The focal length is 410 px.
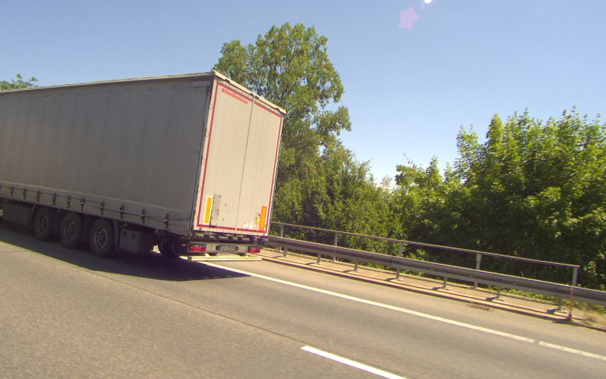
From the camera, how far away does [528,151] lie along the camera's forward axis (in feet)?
48.6

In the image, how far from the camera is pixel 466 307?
9.42m

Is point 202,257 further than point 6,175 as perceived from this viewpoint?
No

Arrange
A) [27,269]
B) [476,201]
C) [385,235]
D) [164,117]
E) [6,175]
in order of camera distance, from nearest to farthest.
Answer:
[27,269] → [164,117] → [6,175] → [476,201] → [385,235]

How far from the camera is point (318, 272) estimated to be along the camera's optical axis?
39.6ft

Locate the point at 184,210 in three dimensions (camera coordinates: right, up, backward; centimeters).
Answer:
(-233, -41, -792)

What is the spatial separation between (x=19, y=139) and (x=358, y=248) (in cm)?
1128

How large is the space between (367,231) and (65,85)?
10.8 m

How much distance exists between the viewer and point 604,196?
13616 mm

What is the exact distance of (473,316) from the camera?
333 inches

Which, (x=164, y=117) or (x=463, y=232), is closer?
(x=164, y=117)

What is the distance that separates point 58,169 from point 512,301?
1206 cm

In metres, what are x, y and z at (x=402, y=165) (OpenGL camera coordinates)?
(5.37, 1.20, -22.24)

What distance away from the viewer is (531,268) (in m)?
13.9

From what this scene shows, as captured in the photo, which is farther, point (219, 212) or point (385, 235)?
point (385, 235)

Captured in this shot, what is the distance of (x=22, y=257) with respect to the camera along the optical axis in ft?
25.9

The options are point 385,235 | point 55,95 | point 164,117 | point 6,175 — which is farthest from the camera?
point 385,235

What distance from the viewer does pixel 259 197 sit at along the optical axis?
26.3ft

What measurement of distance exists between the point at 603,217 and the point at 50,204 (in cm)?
1563

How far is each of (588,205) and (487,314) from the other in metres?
7.61

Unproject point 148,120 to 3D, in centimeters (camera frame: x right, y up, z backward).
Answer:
(-334, 143, -880)

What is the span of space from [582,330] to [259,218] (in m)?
7.07

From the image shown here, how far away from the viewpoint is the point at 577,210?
13.3 metres
